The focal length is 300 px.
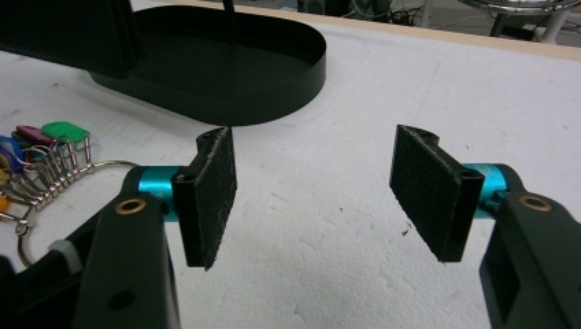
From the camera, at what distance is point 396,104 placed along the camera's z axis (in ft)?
0.826

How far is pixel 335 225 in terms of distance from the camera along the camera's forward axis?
17.6 cm

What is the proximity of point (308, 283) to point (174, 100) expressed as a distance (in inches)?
7.49

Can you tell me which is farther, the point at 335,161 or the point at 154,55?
the point at 154,55

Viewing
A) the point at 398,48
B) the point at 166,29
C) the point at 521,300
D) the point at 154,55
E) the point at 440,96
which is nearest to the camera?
the point at 521,300

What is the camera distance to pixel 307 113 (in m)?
0.254

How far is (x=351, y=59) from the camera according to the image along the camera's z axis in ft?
1.027

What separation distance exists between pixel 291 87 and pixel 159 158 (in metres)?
0.117

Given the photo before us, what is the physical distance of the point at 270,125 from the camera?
246 mm

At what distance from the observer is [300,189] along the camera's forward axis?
196mm

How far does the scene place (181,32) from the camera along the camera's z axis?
1.314 ft

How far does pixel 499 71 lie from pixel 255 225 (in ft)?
0.871

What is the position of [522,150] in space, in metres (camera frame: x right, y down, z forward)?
(0.161, -0.010, 0.205)

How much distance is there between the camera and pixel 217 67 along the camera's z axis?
323 mm

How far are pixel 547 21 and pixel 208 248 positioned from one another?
218.7 centimetres

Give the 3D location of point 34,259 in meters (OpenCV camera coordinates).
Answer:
(-0.152, 0.057, 0.175)

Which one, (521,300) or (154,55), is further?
(154,55)

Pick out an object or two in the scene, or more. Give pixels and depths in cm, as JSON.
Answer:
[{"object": "tags", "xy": [41, 147], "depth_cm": 23.1}]
